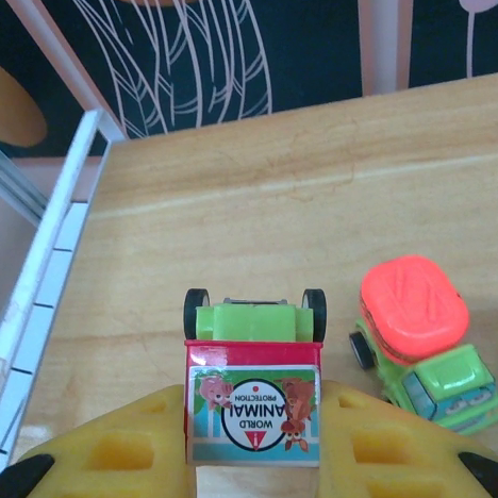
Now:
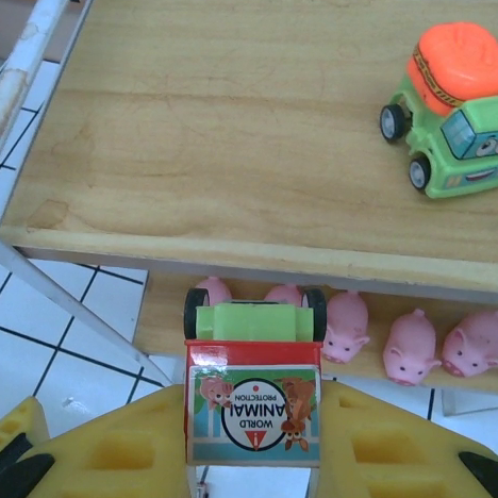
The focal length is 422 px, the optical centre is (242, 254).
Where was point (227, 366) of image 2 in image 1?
moved
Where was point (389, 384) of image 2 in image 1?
out of view
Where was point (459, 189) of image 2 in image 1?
hidden
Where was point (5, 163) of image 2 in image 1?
hidden
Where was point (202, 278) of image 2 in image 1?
hidden
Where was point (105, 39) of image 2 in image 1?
[91, 276]
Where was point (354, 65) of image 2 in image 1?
[323, 270]
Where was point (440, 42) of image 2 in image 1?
[379, 292]
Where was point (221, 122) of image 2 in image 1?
hidden
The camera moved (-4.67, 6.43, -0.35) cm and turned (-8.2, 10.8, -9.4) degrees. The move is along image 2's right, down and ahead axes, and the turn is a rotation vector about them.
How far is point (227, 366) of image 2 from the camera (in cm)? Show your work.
In image 1: it moved, so can't triangulate
Depth by eye ~ 7.9 cm
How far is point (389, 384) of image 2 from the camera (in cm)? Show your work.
In image 1: out of view, so can't triangulate
Depth by eye ~ 44.0 cm
